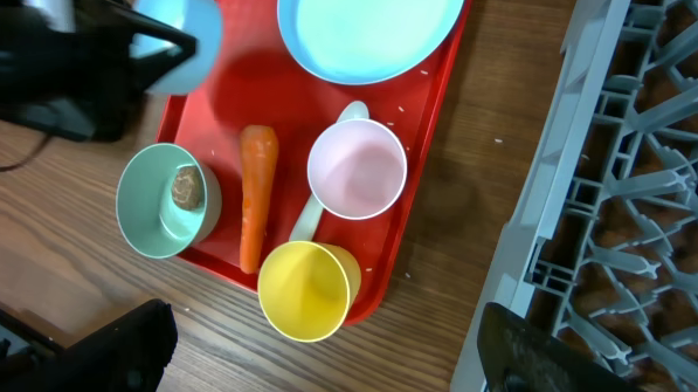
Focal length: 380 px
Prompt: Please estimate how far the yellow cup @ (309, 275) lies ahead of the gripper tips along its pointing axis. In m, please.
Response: Approx. 0.216 m.

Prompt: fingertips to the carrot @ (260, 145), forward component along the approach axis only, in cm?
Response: About 27.4 cm, forward only.

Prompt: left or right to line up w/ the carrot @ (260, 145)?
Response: I'd say left.

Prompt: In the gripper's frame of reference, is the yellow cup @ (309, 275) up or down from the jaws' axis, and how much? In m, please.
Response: It's 0.158 m down in the gripper's frame.

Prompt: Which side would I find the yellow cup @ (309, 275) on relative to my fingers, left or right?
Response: left

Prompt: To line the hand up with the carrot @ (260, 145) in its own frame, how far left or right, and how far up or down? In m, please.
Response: You'd move 0.062 m left and 0.050 m down.

